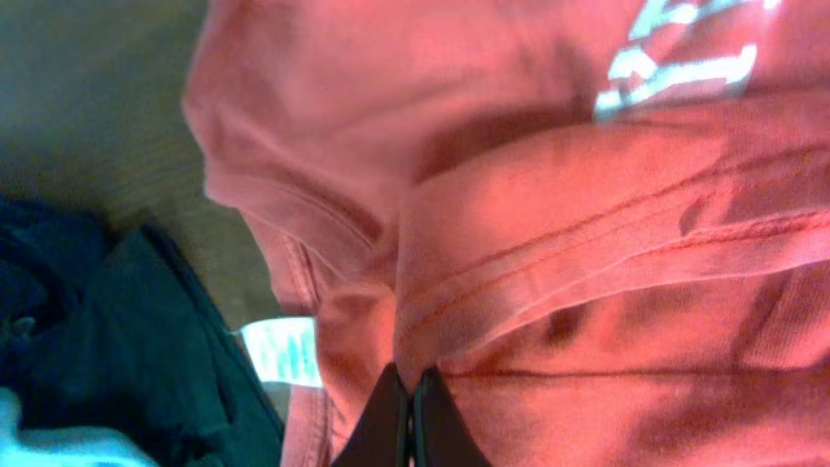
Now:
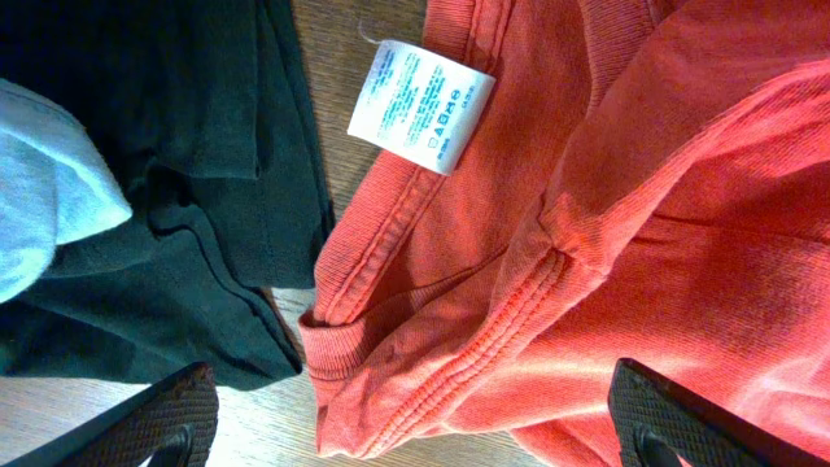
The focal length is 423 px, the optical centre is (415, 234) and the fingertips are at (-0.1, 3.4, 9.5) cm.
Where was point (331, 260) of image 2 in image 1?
out of view
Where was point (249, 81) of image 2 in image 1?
[208, 366]
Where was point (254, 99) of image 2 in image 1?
[214, 377]
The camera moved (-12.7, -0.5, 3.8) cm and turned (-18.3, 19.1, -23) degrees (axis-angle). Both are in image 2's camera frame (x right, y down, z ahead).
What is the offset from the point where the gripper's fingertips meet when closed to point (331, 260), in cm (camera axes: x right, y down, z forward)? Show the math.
In image 1: out of view, so can't triangulate
Depth: about 15.0 cm
Right of the camera = (x - centre x) * depth / focal length = (331 - 415) * 15.0 / 423 = -3.0 cm
Down from the camera = (y - centre y) * depth / focal length = (260 - 234) * 15.0 / 423 = 0.9 cm
From the fingertips = (right, down, depth) - fingertips = (-3.0, 0.9, 15.0) - (-0.1, 3.4, 9.5) = (-2.9, -2.5, 5.5) cm
Between the fingers? no
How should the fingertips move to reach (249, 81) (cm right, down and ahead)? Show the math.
In image 1: (208, 366)
Lens distortion: small
Without the rotation = (208, 366) rotated by (18.3, -19.1, 23) degrees = (-20, 99)
Shift in x = -20 - 249 = -269 px
Pixels from centre = -20 - 415 = -435 px
Depth = (focal length * move right - pixels from centre * move ahead) / shift = (423 * (-12.7) - (-435) * 3.8) / (-269) = (-5372.1 - (-1653)) / (-269) = -3719.1 / (-269) = 13.8 cm
Right of the camera = (x - centre x) * depth / focal length = (249 - 415) * 13.8 / 423 = -5.4 cm
Down from the camera = (y - centre y) * depth / focal length = (81 - 234) * 13.8 / 423 = -5.0 cm
From the fingertips = (right, down, depth) - fingertips = (-5.4, -5.0, 13.8) - (-0.1, 3.4, 9.5) = (-5.3, -8.4, 4.3) cm
Between the fingers? no
